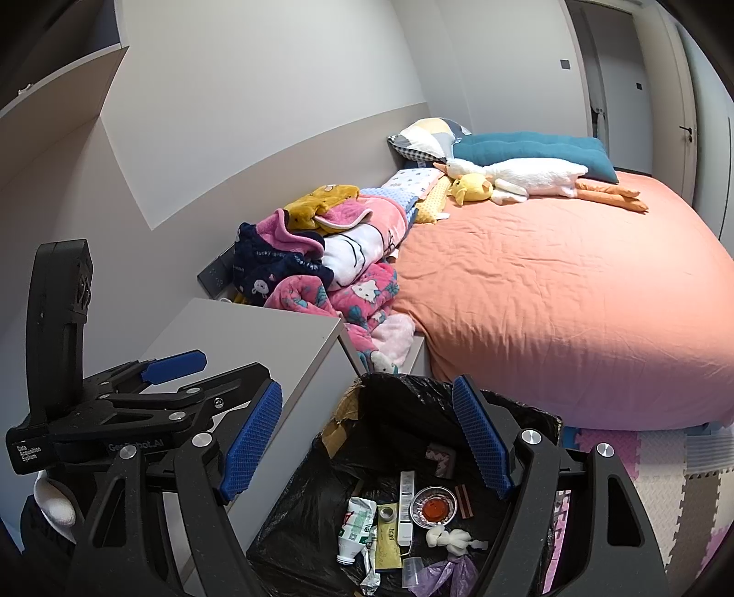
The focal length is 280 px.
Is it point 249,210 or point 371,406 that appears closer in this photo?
point 371,406

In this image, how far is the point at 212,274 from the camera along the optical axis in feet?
2.28

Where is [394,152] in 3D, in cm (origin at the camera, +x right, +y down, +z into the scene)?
(16.7, -98.5, 158.0)

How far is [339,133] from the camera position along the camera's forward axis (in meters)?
1.11

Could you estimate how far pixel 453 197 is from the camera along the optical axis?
50.70 inches

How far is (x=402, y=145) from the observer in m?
1.50

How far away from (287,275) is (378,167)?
1104 mm

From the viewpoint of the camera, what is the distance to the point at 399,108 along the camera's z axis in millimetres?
1618

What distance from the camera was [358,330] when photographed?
0.63m

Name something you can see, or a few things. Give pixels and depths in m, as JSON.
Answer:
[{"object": "bin", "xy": [528, 413], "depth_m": 0.294}]

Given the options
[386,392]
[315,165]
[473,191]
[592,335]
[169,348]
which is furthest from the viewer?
[473,191]

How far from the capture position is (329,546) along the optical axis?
364 mm

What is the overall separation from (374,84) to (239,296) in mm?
1490

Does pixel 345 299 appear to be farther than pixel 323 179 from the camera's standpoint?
No

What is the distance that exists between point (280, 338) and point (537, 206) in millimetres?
1186

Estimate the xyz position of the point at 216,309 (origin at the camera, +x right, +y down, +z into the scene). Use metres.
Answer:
(-0.329, 0.001, 0.554)

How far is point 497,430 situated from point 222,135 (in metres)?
0.91

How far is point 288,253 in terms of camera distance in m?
0.63
